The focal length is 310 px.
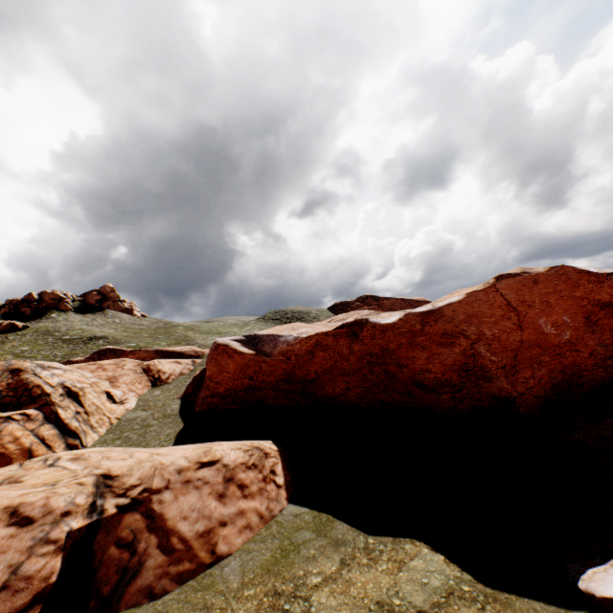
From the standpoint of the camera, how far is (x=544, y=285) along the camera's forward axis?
18188mm

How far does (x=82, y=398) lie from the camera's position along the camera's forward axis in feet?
71.0

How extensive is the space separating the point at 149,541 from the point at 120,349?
3210 cm

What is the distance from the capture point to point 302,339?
2047 centimetres

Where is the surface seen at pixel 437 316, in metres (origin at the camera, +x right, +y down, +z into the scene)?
(7.44, 0.57, 17.44)

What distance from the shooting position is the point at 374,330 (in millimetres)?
19125

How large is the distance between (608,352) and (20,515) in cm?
2901

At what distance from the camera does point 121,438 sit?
20.5m

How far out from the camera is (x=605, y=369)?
1877 centimetres

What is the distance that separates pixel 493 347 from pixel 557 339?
399 centimetres

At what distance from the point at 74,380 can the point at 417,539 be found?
78.0 ft

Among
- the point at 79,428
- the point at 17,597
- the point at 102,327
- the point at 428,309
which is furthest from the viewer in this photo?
the point at 102,327

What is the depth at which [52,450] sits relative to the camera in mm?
17406

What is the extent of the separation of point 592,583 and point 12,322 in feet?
235

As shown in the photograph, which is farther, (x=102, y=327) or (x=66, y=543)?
(x=102, y=327)

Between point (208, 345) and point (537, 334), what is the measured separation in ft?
133

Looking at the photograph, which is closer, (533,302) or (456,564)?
(456,564)

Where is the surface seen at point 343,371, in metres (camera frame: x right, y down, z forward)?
(2.52, 4.42, 20.97)

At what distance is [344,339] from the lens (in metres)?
20.1

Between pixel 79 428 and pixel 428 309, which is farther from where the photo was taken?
pixel 79 428

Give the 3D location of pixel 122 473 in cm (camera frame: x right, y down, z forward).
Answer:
(-701, 636, 1166)

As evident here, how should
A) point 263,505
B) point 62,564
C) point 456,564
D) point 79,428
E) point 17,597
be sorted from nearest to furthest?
point 17,597 → point 62,564 → point 456,564 → point 263,505 → point 79,428

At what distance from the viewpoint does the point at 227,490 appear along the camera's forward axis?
12.6 metres
